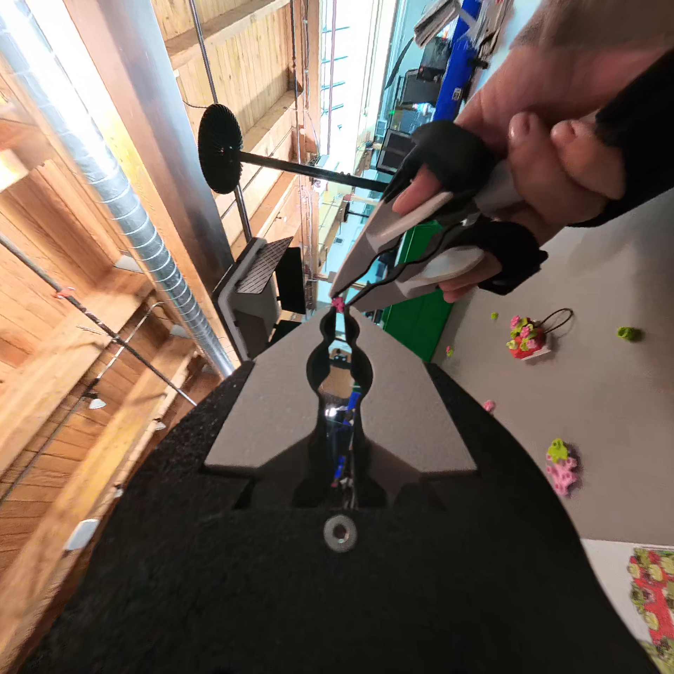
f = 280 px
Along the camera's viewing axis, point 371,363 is 9.4 cm out.
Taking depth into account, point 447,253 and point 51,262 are 315.5 cm apart.
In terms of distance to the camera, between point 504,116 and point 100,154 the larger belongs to point 100,154.
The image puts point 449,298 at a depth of 18.5 cm.
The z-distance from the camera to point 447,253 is 16.3 cm.
